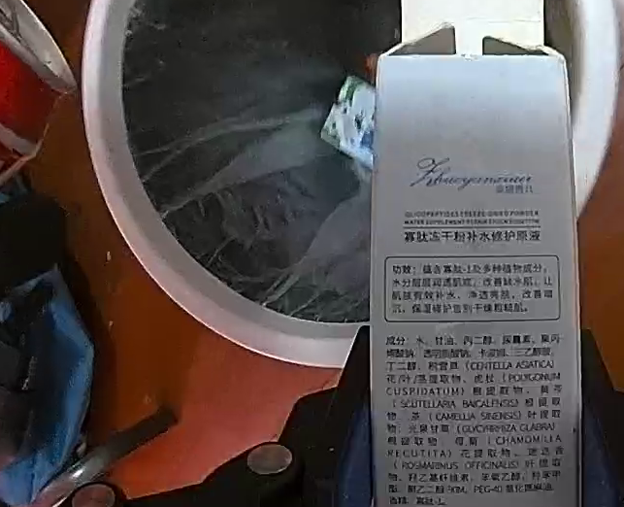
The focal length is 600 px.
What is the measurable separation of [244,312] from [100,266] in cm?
46.3

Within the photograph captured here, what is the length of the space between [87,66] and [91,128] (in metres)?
0.03

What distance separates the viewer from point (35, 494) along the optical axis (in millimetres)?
586

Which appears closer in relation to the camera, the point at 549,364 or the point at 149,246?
the point at 549,364

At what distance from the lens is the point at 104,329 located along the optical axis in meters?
0.70

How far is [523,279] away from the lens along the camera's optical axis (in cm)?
9.7

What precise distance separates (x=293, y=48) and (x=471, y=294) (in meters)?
0.32

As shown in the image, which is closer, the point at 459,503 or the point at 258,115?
the point at 459,503

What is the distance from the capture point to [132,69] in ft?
0.94

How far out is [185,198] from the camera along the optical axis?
11.99 inches

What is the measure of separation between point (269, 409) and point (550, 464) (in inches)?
21.27

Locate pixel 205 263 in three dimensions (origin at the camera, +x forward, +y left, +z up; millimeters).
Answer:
(286, 52, -5)

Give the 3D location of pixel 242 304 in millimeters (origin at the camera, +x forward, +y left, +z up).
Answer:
(272, 32, -23)

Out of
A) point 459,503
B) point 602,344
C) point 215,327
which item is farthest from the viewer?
point 602,344

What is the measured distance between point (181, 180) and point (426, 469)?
0.791 feet

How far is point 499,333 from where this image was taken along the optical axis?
96 mm

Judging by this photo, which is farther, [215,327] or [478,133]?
[215,327]

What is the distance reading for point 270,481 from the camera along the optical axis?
0.08 metres

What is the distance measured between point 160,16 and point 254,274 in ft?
0.45

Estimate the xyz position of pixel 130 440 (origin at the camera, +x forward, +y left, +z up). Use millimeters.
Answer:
(610, 204, -200)

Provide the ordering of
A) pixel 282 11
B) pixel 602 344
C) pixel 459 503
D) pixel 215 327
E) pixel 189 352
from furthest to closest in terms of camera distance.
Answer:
pixel 189 352 → pixel 602 344 → pixel 282 11 → pixel 215 327 → pixel 459 503

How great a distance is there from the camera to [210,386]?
2.092 feet

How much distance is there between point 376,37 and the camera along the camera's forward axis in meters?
0.42
